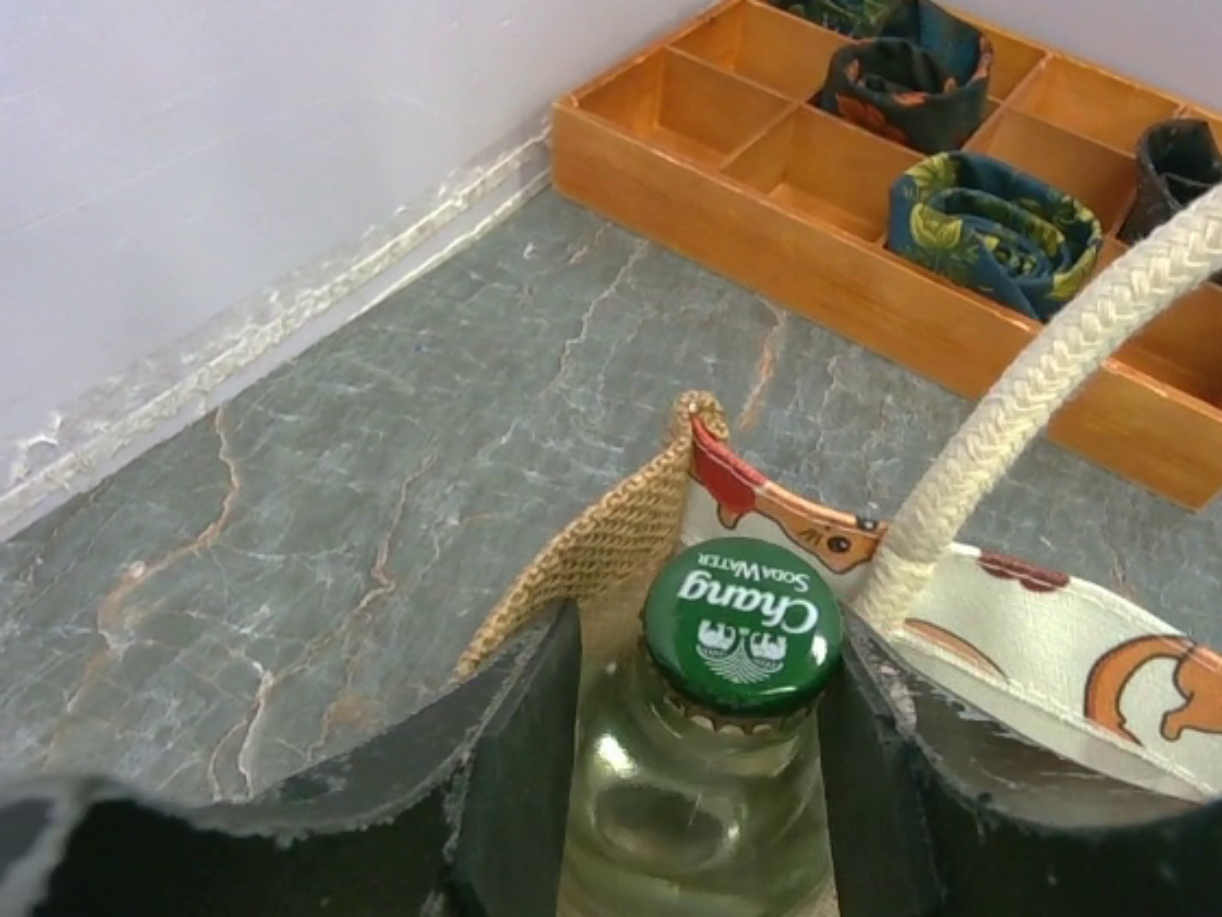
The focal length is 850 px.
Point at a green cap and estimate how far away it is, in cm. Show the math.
Position in the image: (745, 625)
Edge pixels: (644, 627), (841, 627)
Span in the image = 841 - 644 = 197 px
Physical span ≈ 2.9 cm
Depth = focal length · physical span / span in the image = 850 · 2.9 / 197 = 12.5 cm
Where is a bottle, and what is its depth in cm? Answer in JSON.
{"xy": [695, 859], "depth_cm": 13.8}
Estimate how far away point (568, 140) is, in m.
0.410
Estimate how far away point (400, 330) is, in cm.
36.7
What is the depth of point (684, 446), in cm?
14.3
